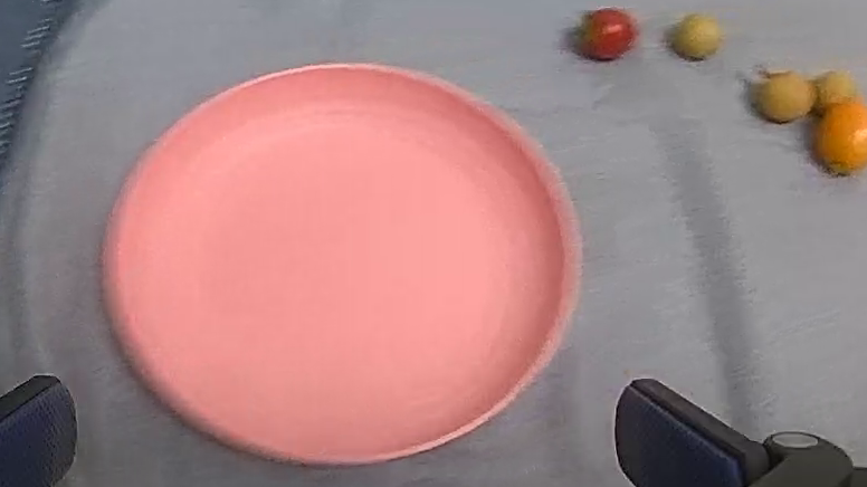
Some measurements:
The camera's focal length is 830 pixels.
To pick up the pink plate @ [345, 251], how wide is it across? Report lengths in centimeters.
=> ~20.4 centimeters
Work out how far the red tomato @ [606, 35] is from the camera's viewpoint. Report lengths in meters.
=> ~0.440 meters
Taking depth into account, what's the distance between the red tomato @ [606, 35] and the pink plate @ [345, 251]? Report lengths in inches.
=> ~7.6 inches
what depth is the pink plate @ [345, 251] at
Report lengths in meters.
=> ~0.374 meters
